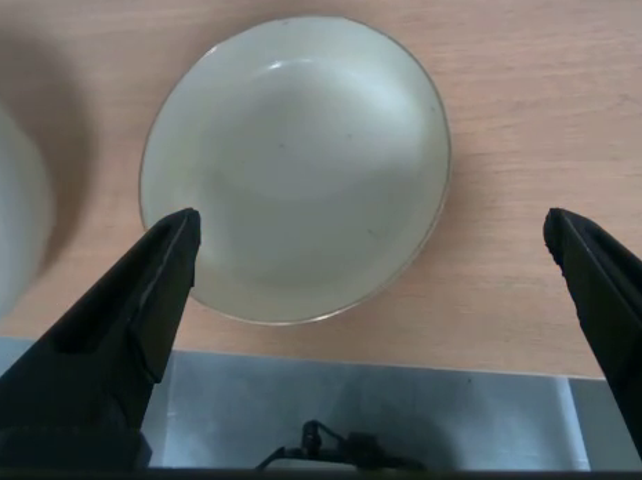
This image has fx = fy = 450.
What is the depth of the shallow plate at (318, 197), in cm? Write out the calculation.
Physical span ≈ 15.2 cm
Endpoints: (214, 47), (381, 287)
Span in the image = √((381 − 214)² + (287 − 47)²) = 292 px
Distance from the camera = focal length × physical span / span in the image = 450 × 15.2 / 292 = 23.4 cm
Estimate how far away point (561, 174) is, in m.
0.213
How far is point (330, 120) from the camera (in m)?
0.246
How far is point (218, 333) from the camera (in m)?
0.227
